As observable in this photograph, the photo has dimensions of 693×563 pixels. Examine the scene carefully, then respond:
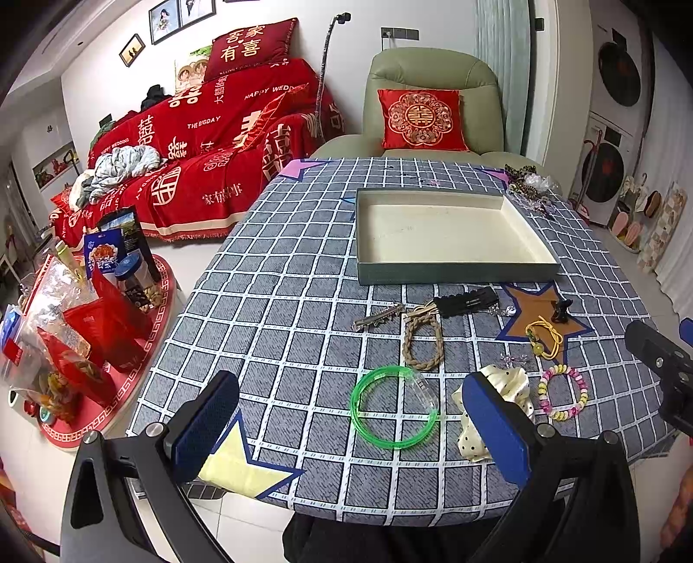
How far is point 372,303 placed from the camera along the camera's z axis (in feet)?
0.996

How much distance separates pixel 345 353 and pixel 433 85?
149.3cm

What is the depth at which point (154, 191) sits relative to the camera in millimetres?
1146

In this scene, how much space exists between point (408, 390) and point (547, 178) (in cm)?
61.8

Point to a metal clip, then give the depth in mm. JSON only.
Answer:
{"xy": [377, 315], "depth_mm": 286}

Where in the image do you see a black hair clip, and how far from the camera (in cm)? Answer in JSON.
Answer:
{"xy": [465, 299], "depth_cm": 29.3}

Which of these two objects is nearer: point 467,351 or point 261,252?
point 467,351

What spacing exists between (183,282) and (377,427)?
1342mm

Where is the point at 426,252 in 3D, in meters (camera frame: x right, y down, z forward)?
(0.108, -0.062, 0.360)

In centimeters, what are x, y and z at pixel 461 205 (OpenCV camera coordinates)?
(21.1, -17.0, 45.1)

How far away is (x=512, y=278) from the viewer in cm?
30.8

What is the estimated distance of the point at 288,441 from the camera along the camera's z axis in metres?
0.202

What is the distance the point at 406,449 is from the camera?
0.193 meters

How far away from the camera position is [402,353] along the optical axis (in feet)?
0.849

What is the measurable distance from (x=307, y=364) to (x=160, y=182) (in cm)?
155.2

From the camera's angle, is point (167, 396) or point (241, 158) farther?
point (241, 158)

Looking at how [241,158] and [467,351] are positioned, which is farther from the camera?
[241,158]

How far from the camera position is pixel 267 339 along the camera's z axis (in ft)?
0.916

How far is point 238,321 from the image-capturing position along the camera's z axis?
29.8 cm

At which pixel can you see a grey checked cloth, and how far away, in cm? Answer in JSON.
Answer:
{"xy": [281, 304], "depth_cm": 31.3}

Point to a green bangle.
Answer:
(391, 407)
